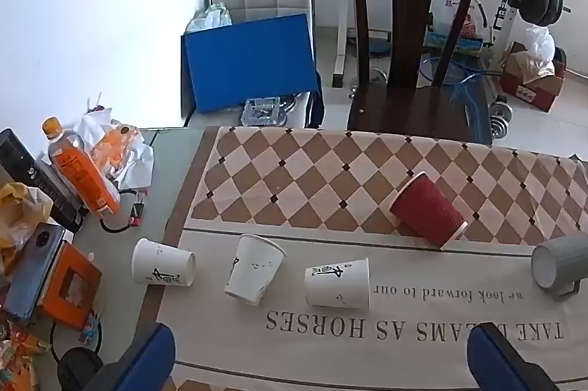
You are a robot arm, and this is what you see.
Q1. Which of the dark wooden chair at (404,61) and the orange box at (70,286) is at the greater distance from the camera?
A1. I think the dark wooden chair.

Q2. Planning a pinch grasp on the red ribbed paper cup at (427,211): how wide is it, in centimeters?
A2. It's about 7.7 centimeters across.

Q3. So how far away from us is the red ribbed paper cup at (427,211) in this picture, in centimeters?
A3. Somewhere near 53.2 centimeters.

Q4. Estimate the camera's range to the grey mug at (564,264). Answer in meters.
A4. The grey mug at (564,264) sits about 0.462 meters away.

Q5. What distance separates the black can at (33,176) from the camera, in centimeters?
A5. About 45.5 centimeters.

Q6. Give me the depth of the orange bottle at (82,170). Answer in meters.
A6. About 0.501 meters.

